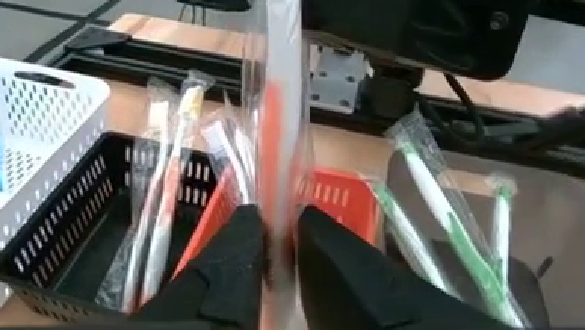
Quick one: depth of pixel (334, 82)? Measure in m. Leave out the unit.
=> 0.548
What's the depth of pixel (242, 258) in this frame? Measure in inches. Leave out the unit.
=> 3.1
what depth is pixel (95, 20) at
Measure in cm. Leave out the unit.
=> 258.4
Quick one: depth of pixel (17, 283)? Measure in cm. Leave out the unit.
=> 27.1
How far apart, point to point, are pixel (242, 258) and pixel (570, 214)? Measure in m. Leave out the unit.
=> 0.353
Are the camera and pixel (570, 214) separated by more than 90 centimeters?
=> No
